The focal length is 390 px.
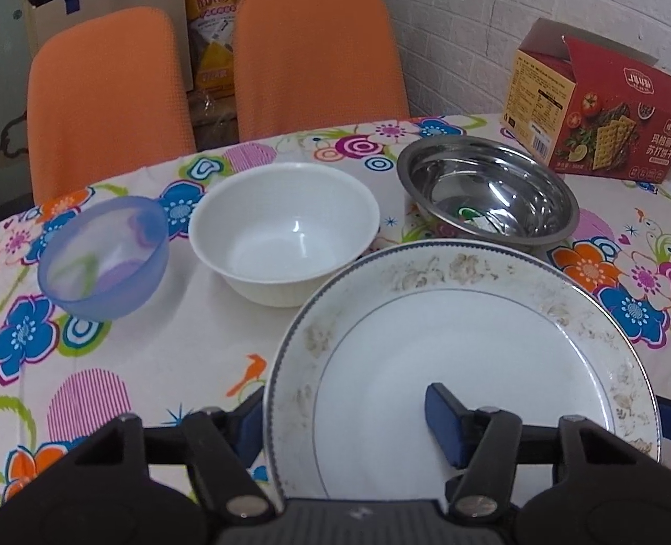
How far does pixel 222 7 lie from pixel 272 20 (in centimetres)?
37.2

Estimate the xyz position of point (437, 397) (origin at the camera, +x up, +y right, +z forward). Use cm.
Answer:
(-4.5, 3.7, 13.4)

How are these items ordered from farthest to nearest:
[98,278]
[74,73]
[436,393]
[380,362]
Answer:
1. [74,73]
2. [98,278]
3. [380,362]
4. [436,393]

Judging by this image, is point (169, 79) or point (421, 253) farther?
point (169, 79)

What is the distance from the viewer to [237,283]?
7.93 inches

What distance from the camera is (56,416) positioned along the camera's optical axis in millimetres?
179

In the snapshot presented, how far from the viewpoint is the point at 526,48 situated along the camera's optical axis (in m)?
0.371

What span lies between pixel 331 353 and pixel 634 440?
0.140 m

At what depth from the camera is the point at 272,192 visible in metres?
0.270

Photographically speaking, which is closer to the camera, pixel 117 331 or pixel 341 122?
pixel 117 331

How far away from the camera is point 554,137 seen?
0.345m

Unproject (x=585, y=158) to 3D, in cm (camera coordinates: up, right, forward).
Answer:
(13.3, 27.6, 35.8)

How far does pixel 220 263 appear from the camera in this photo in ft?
0.797

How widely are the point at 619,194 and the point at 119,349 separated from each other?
503 millimetres

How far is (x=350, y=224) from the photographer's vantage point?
0.825ft

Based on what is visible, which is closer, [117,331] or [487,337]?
[487,337]

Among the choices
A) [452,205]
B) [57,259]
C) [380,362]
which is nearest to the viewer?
[380,362]

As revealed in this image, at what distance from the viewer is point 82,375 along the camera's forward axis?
20.1 cm

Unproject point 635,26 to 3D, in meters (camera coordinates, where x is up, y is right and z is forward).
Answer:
(0.377, 0.425, 0.354)

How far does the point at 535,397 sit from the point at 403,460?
0.218 ft

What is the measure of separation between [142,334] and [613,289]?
347 millimetres

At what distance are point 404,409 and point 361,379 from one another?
0.070 feet

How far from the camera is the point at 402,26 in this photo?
0.952 metres
